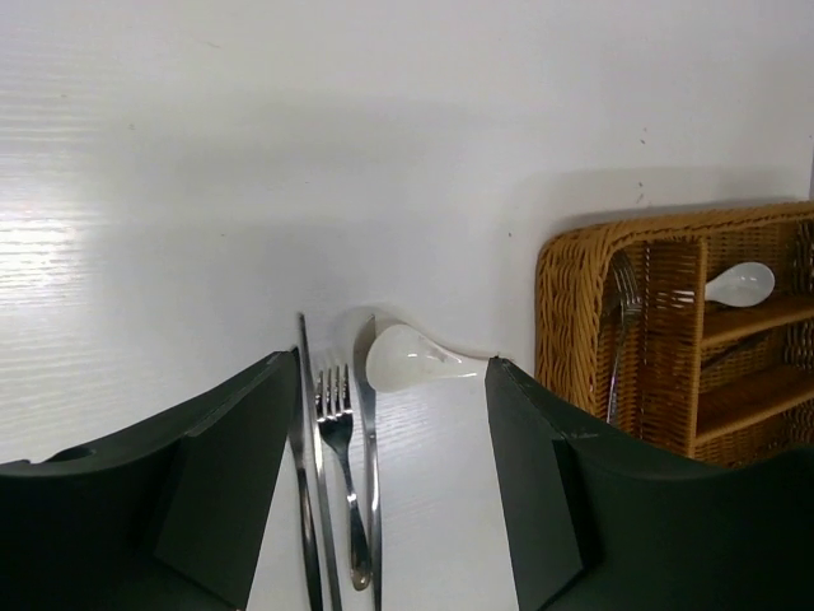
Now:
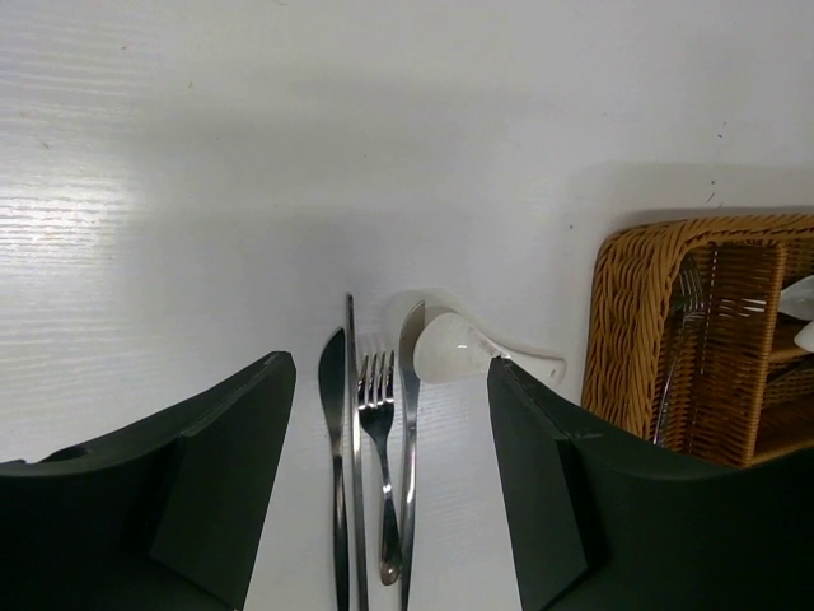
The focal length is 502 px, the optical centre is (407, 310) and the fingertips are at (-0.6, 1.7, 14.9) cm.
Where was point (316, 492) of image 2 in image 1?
[283, 504]
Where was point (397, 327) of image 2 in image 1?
[349, 341]
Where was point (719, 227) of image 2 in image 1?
[642, 227]
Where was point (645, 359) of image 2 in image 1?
[584, 354]
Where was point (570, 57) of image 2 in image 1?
[497, 75]
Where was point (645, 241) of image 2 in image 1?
[578, 244]
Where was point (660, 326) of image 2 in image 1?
[596, 322]
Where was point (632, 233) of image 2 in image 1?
[567, 237]
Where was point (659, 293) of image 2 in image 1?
[591, 292]
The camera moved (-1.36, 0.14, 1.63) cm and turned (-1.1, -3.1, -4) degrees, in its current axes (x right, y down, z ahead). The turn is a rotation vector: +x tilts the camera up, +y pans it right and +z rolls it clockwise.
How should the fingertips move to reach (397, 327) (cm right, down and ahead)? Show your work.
In image 1: (349, 341)
Lens distortion: small
Without the rotation = (349, 341) rotated by (1.1, 3.1, 4) degrees = (375, 328)
Disparity in x = 375 − 397 = -22 px
Pixels from centre = 375 − 407 = -32 px
Depth = (focal length × move right − pixels from centre × move ahead) / disparity = (502 × (-1.36) − (-32) × 1.63) / (-22) = (-682.72 − (-52.16)) / (-22) = -630.56 / (-22) = 28.7 cm
Right of the camera = (x − centre x) × depth / focal length = (397 − 407) × 28.7 / 502 = -0.6 cm
Down from the camera = (y − centre y) × depth / focal length = (327 − 310) × 28.7 / 502 = 1.0 cm
From the fingertips = (right, down, depth) − fingertips = (-0.6, 1.0, 28.7) − (-0.6, 1.7, 14.9) = (0.0, -0.7, 13.8) cm
If I closed now, would that point be between the fingertips? no
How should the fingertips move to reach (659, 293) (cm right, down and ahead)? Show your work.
In image 1: (591, 292)
Lens distortion: small
Without the rotation = (591, 292) rotated by (1.1, 3.1, 4) degrees = (624, 296)
Disparity in x = 624 − 659 = -35 px
Pixels from centre = 624 − 407 = 217 px
Depth = (focal length × move right − pixels from centre × move ahead) / disparity = (502 × (-1.36) − 217 × 1.63) / (-35) = (-682.72 − 353.71) / (-35) = -1036.43 / (-35) = 29.6 cm
Right of the camera ≈ 15.0 cm
Down from the camera ≈ -1.0 cm
From the fingertips = (right, down, depth) − fingertips = (15.0, -1.0, 29.6) − (-0.6, 1.7, 14.9) = (15.6, -2.7, 14.7) cm
If I closed now, would that point be between the fingertips? no
